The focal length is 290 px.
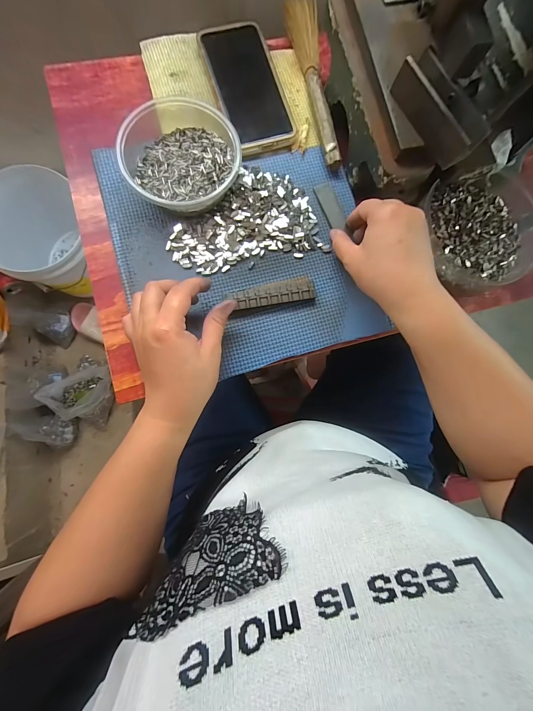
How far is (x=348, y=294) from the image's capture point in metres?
0.323

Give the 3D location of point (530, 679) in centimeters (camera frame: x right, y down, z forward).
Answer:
(11.4, 14.0, 12.4)

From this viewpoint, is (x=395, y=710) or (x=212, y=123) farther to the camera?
(x=212, y=123)

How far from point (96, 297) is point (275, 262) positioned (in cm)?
19.5

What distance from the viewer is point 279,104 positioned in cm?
33.2

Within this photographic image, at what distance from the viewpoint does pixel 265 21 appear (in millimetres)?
453

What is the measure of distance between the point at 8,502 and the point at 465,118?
1138 mm

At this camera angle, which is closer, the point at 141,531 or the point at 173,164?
the point at 141,531

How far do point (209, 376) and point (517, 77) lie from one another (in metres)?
0.400

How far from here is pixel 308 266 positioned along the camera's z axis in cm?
32.2

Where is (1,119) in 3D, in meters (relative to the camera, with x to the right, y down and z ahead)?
(-0.562, -0.500, 0.608)

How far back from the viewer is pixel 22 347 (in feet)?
2.737

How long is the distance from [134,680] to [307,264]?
1.117 feet

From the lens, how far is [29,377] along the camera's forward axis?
836 mm

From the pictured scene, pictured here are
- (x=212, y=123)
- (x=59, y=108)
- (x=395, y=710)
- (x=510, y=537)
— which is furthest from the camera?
(x=59, y=108)

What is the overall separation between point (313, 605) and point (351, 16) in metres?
0.490

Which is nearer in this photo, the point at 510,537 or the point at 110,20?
the point at 510,537

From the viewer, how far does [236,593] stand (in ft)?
0.538

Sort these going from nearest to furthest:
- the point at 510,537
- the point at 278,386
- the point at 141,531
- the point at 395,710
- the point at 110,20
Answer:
1. the point at 395,710
2. the point at 510,537
3. the point at 141,531
4. the point at 110,20
5. the point at 278,386

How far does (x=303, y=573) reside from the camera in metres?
0.174

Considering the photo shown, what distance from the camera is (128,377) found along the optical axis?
0.303m

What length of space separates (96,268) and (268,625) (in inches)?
13.37

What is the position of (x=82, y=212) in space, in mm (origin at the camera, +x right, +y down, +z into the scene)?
(-202, -158, 316)
